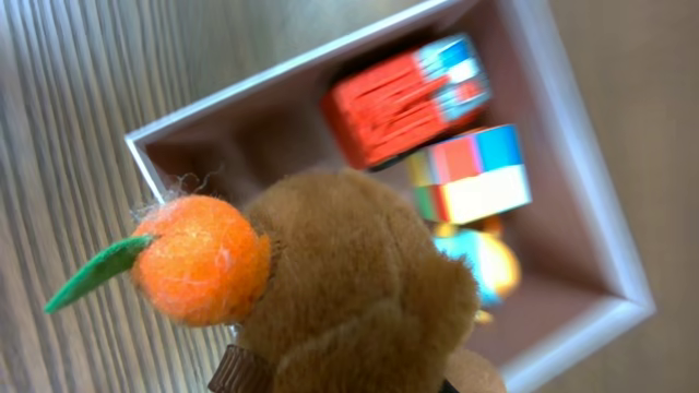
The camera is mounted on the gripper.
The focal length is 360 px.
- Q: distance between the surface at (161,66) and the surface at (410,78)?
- around 15.7 cm
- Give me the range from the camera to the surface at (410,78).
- around 18.2 cm
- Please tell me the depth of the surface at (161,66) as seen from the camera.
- around 22.3 cm
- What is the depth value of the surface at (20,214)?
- around 21.4 cm
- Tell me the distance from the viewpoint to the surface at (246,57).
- around 23.2 cm
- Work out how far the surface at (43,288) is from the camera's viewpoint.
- around 21.8 cm
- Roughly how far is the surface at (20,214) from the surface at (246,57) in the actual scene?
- around 16.9 cm
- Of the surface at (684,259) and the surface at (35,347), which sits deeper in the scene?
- the surface at (684,259)
